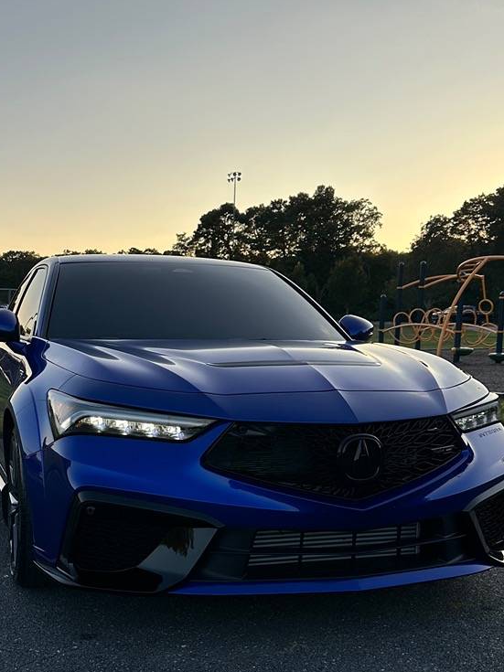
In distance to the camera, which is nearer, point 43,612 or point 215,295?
point 43,612

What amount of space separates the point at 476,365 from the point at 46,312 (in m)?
16.0

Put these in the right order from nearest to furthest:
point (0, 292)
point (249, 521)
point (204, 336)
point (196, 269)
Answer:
point (249, 521)
point (204, 336)
point (196, 269)
point (0, 292)

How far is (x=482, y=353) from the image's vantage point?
74.7 feet

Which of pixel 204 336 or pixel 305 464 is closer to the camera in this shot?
pixel 305 464

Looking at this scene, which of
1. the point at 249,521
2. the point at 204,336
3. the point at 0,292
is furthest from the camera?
the point at 0,292

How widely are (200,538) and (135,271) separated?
227cm

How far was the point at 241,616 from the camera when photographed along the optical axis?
3196 millimetres

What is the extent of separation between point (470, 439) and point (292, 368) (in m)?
0.81

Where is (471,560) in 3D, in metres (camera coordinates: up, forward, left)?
(-0.92, 3.18, -0.90)

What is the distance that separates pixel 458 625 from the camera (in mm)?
3191

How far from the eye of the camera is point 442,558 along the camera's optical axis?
3105mm

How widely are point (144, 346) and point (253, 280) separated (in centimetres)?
143

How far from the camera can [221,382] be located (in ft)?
10.1

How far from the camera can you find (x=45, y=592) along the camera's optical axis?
3377 millimetres

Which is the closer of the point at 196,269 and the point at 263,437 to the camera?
the point at 263,437

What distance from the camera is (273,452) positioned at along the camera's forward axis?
2873 mm

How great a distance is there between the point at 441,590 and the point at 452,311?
71.2ft

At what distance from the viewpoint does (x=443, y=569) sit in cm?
308

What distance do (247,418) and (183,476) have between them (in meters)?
0.32

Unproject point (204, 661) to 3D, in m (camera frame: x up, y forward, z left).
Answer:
(-1.20, 2.76, 0.17)

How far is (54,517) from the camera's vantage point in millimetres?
2909

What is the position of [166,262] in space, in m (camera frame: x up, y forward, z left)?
(0.44, 4.85, 0.53)
